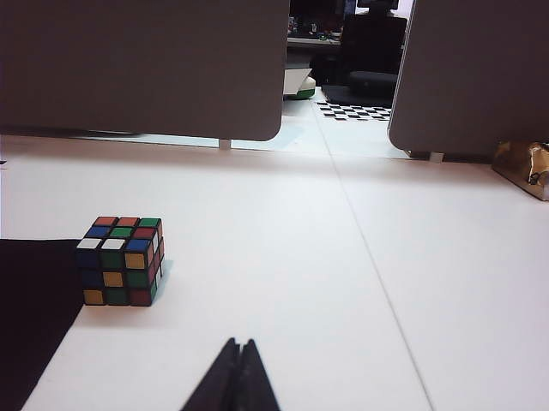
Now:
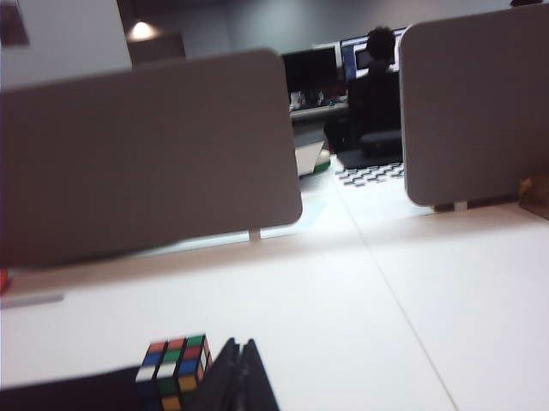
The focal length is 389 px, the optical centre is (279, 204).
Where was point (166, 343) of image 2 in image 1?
[117, 219]
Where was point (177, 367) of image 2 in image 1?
[125, 243]
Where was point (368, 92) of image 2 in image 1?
[364, 33]
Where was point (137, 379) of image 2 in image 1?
[79, 246]
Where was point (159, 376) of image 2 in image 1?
[104, 247]
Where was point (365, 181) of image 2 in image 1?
[347, 116]
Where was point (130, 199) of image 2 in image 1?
[94, 72]
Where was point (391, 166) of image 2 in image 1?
[374, 109]
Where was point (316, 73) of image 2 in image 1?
[316, 0]
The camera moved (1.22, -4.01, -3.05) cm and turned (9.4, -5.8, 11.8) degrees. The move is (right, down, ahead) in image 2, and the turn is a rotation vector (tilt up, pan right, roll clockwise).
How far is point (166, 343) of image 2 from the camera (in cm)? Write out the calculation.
Match in image 1: (117, 219)
Lens distortion: small
Corrected for the turn = (117, 219) rotated by (-9.4, 5.8, -11.8) degrees = (171, 311)
Disparity in y = 311 − 343 = -32 px
Pixels from centre = 311 − 204 = 107 px
Depth = (focal length × move down − pixels from centre × move ahead) / disparity = (389 × (-4.01) − 107 × (-3.05)) / (-32) = (-1559.89 − (-326.35)) / (-32) = -1233.54 / (-32) = 38.5 cm
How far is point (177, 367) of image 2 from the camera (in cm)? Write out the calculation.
Match in image 1: (125, 243)
Lens distortion: small
Corrected for the turn = (125, 243) rotated by (-9.4, 5.8, -11.8) degrees = (182, 334)
Disparity in y = 334 − 367 = -33 px
Pixels from centre = 334 − 204 = 130 px
Depth = (focal length × move down − pixels from centre × move ahead) / disparity = (389 × (-4.01) − 130 × (-3.05)) / (-33) = (-1559.89 − (-396.5)) / (-33) = -1163.39 / (-33) = 35.3 cm
